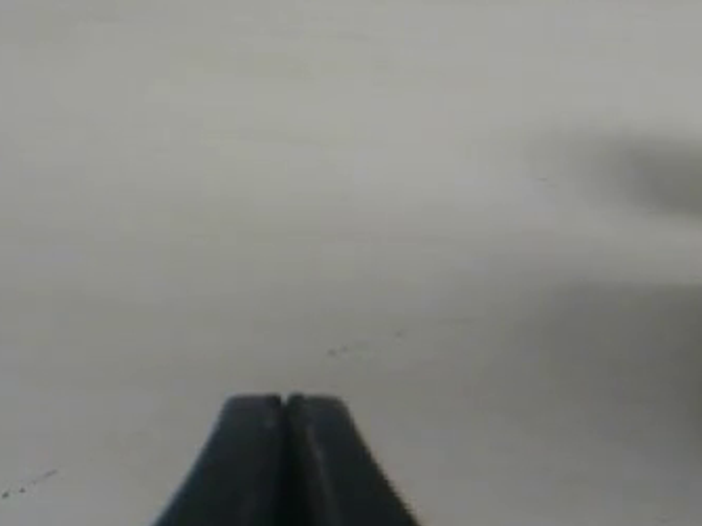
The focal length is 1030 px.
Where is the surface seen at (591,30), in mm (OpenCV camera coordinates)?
(140, -136, 606)

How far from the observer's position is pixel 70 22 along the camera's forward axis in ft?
1.893

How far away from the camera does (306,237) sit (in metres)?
0.435

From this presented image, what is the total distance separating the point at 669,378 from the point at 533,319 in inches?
2.06

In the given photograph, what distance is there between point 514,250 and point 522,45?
19.2cm

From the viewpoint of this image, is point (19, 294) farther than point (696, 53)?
No

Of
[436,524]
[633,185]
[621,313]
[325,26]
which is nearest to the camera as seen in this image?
[436,524]

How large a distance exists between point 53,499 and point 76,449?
20 millimetres

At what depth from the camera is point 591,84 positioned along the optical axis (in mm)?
554

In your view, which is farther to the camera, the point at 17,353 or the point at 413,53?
the point at 413,53

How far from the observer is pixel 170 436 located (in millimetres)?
345

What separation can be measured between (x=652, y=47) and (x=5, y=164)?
0.363m

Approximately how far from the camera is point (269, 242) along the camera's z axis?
0.431 m

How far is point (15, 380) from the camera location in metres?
0.360

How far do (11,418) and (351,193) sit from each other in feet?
0.601

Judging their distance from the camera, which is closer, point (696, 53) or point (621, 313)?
point (621, 313)

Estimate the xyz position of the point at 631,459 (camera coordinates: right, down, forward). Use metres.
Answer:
(0.092, 0.064, 0.353)

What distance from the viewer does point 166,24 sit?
22.91 inches

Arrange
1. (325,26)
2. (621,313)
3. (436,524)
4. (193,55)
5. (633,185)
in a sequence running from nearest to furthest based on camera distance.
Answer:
(436,524), (621,313), (633,185), (193,55), (325,26)

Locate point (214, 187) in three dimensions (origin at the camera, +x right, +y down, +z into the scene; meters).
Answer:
(-0.061, -0.034, 0.459)

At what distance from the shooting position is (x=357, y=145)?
49.4cm

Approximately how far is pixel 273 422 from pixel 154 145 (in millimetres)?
391

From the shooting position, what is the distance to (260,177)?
468 millimetres
